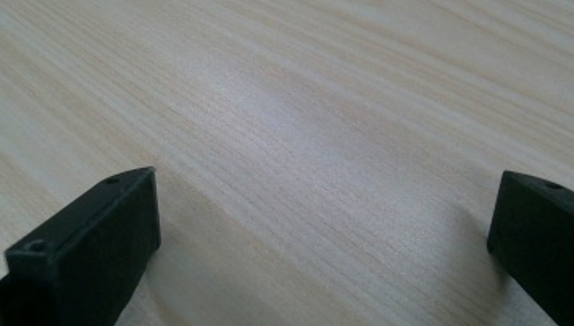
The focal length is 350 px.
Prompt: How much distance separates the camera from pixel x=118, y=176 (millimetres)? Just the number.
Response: 77

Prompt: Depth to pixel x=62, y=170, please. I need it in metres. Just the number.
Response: 0.109

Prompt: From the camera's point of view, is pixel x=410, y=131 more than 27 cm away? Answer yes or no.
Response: No.

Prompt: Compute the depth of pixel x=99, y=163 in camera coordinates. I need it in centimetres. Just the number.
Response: 10.9

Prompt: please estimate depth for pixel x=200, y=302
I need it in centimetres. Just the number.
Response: 9.2

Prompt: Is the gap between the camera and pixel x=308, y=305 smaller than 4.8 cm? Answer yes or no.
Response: No.

